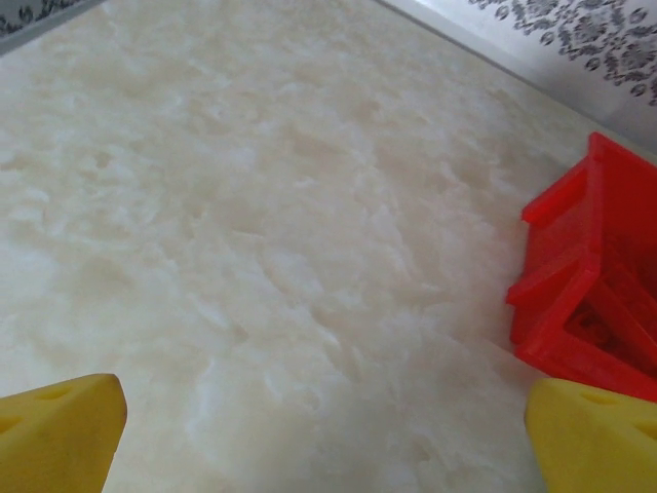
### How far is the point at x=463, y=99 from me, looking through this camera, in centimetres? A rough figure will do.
about 42 cm

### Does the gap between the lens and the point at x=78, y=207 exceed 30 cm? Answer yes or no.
no

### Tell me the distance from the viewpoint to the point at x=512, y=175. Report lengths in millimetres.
about 379 mm

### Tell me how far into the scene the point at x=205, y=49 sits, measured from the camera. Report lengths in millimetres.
about 347 mm

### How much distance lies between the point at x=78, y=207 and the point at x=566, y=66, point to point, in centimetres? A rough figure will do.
about 53 cm

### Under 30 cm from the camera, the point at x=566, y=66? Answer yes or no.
no

